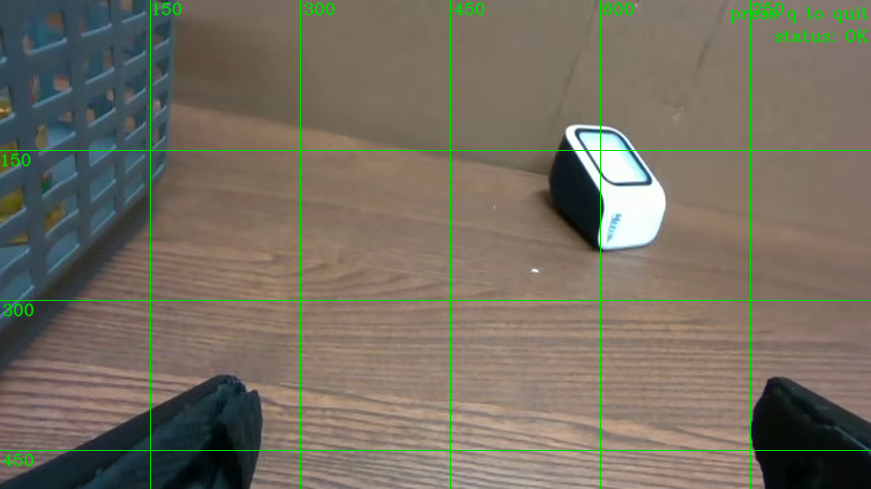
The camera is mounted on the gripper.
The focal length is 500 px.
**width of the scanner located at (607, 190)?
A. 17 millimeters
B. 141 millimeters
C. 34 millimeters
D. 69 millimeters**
B.

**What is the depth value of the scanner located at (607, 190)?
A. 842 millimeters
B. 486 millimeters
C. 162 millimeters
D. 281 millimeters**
B.

